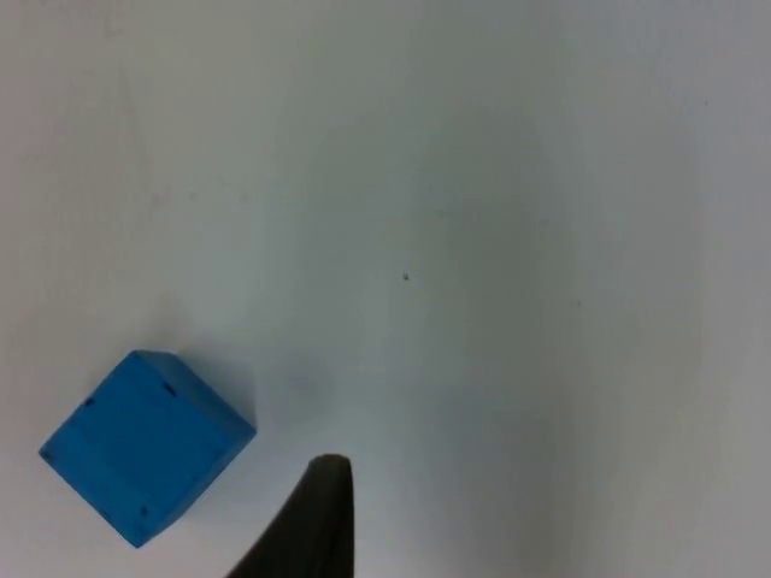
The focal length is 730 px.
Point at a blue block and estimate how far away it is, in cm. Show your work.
Pixel: (146, 444)
Edges: (90, 504), (204, 381)
Span in the image = sqrt((204 - 90)**2 + (504 - 381)**2) = 168 px
Physical span ~ 6.2 cm
Distance from the camera = focal length * physical span / span in the image = 730 * 6.2 / 168 = 26.9 cm
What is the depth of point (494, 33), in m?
0.323
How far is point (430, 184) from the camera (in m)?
0.316
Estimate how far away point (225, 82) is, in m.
0.323
